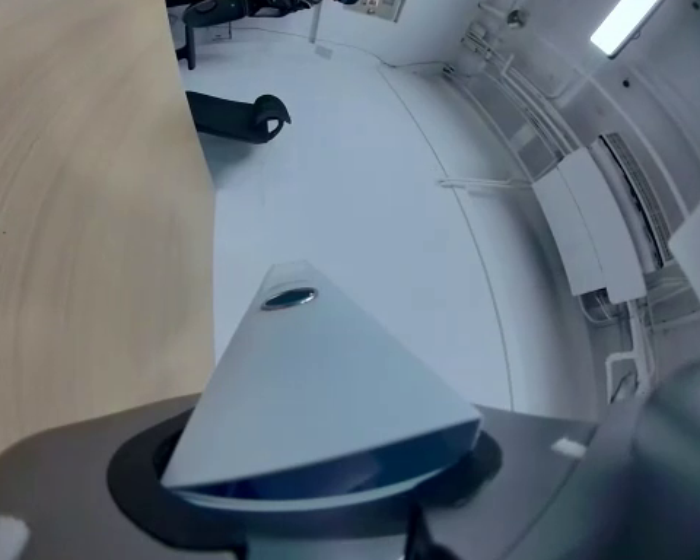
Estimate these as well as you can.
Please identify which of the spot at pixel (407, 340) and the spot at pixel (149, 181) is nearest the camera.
the spot at pixel (149, 181)
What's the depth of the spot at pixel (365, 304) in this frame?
902 mm
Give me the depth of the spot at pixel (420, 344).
927 mm
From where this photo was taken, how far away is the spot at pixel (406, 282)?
995 mm
